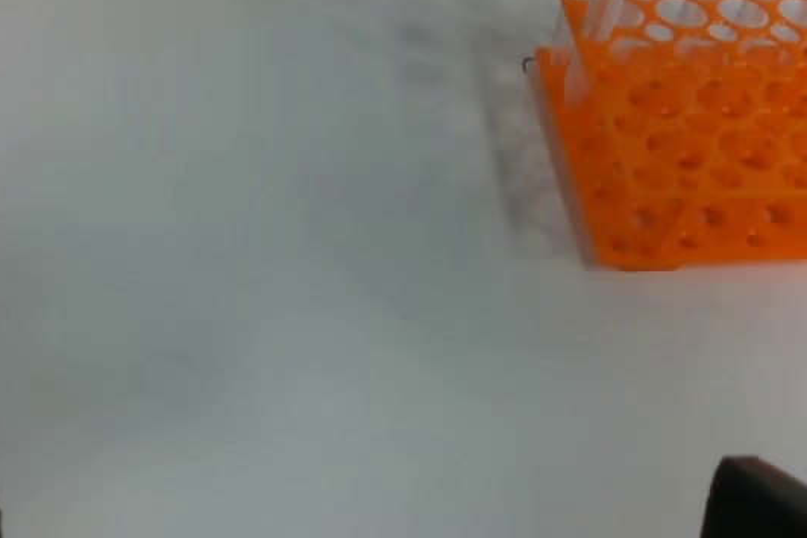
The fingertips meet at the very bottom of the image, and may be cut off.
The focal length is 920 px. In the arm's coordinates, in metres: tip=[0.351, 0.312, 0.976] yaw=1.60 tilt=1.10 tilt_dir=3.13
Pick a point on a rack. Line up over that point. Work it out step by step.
Rack: at (686, 144)
Spot straight below the gripper: below the picture
Gap right in the picture ≈ 0.118 m
Gap up in the picture ≈ 0.170 m
Picture right, in the arm's axes = (cos(yaw), sin(yaw)) = (cos(1.60), sin(1.60)) = (-0.029, 1.000)
Picture up, in the arm's axes = (-sin(yaw), cos(yaw)) = (-1.000, -0.029)
Move = gap right · picture right + gap up · picture up = 0.118 · (-0.029, 1.000) + 0.170 · (-1.000, -0.029) = (-0.173, 0.113) m
Target = tip + move = (0.351, 0.312) + (-0.173, 0.113) = (0.178, 0.425) m
Distance to move = √((-0.173)² + 0.113²) = 0.207 m
Lined up before the move (within 0.02 m)? 0.207 ≥ 0.02, so no
